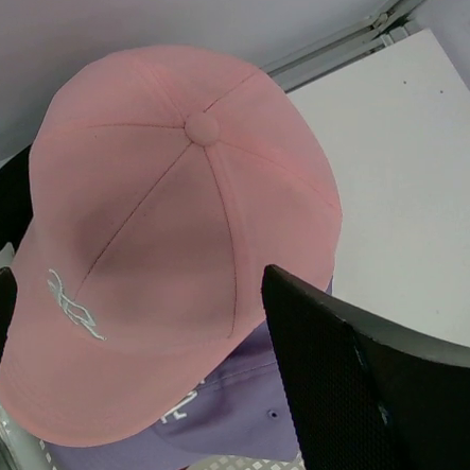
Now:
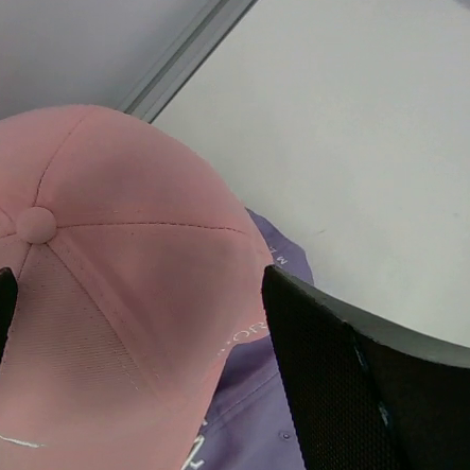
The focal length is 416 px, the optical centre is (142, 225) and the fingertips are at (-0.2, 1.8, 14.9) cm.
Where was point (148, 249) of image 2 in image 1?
[279, 188]
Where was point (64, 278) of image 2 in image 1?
[208, 179]
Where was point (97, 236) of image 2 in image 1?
[244, 160]
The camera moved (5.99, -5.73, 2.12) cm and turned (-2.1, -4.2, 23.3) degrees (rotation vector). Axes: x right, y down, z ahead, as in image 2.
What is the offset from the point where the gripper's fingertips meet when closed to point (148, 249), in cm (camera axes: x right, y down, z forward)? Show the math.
In image 1: (279, 188)
Lens distortion: small
Corrected for the turn = (279, 188) rotated by (2.1, 4.2, -23.3) degrees = (284, 113)
Shift in x = 284 - 148 = 136 px
Pixels from centre = 284 - 142 = 142 px
Depth = (focal length × move right - pixels from centre × move ahead) / shift = (416 × 5.99 - 142 × 2.12) / 136 = (2491.84 - 301.04) / 136 = 2190.8 / 136 = 16.1 cm
Right of the camera = (x - centre x) × depth / focal length = (148 - 142) × 16.1 / 416 = 0.2 cm
Down from the camera = (y - centre y) × depth / focal length = (249 - 225) × 16.1 / 416 = 0.9 cm
Offset = (right, down, depth) - fingertips = (0.2, 0.9, 16.1) - (-0.2, 1.8, 14.9) = (0.4, -0.9, 1.2) cm
Is that point where the fingertips would close? maybe
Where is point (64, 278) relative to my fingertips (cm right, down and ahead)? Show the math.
In image 1: (208, 179)
Lens distortion: small
Corrected for the turn = (208, 179) rotated by (2.1, 4.2, -23.3) degrees = (212, 134)
Shift in x = 212 - 64 = 148 px
Pixels from centre = 212 - 142 = 70 px
Depth = (focal length × move right - pixels from centre × move ahead) / shift = (416 × 5.99 - 70 × 2.12) / 148 = (2491.84 - 148.4) / 148 = 2343.44 / 148 = 15.8 cm
Right of the camera = (x - centre x) × depth / focal length = (64 - 142) × 15.8 / 416 = -3.0 cm
Down from the camera = (y - centre y) × depth / focal length = (278 - 225) × 15.8 / 416 = 2.0 cm
Offset = (right, down, depth) - fingertips = (-3.0, 2.0, 15.8) - (-0.2, 1.8, 14.9) = (-2.8, 0.2, 0.9) cm
Is that point where the fingertips would close? maybe
